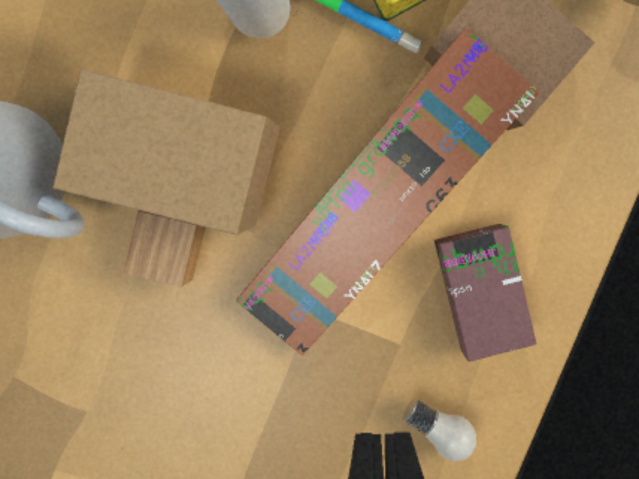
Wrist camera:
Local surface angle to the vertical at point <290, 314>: 79 deg
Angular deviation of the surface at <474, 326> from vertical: 90 deg
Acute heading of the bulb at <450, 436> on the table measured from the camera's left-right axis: 32 deg
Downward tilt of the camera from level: 83 deg
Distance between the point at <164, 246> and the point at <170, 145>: 73 millimeters
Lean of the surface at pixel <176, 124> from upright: 90 deg
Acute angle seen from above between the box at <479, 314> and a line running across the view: 76 deg
